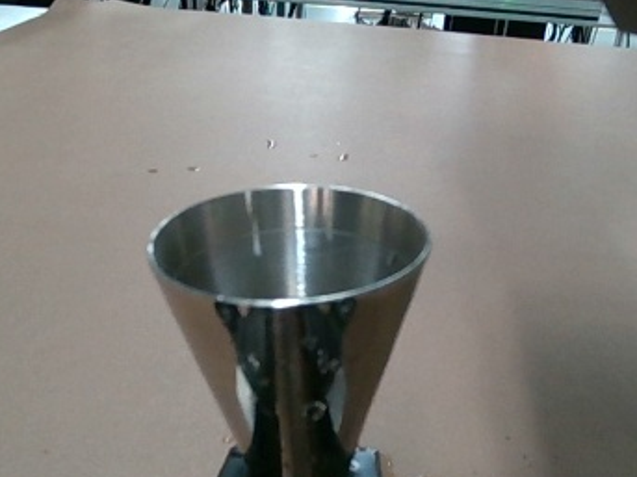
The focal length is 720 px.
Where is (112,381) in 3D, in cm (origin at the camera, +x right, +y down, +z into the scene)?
(-9.3, 6.5, 33.0)

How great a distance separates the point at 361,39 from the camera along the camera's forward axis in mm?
1052

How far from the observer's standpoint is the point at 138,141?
0.616 m

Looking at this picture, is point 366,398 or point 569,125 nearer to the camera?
point 366,398

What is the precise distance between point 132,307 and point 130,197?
5.77 inches

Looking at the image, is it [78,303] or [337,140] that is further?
[337,140]

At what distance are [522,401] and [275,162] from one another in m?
0.321

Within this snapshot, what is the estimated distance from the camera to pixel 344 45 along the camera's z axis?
100.5 centimetres

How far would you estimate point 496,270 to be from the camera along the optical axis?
0.441 metres

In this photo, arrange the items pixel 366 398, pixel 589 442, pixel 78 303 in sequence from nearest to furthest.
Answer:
pixel 366 398, pixel 589 442, pixel 78 303

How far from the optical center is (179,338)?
1.184 feet

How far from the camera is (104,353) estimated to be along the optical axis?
347 mm

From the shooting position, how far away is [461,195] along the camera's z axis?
547mm

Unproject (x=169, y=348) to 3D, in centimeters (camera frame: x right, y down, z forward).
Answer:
(-7.2, 5.3, 35.4)

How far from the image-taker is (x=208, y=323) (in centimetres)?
10.9

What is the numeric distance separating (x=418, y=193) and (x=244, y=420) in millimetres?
441

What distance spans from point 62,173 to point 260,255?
44.6 centimetres

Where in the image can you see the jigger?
(292, 294)
